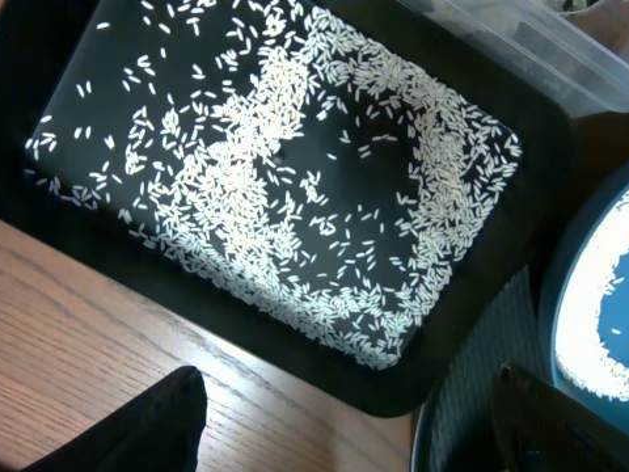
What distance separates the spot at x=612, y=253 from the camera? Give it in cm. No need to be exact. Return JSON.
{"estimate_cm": 23}
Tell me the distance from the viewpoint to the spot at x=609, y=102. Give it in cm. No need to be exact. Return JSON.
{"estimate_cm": 17}
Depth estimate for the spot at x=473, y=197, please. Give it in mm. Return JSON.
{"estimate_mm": 245}
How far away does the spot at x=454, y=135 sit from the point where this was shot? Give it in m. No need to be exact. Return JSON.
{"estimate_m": 0.24}
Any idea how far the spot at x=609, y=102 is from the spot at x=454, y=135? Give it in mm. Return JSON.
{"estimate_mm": 85}
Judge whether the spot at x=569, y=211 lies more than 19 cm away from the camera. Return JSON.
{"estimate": true}
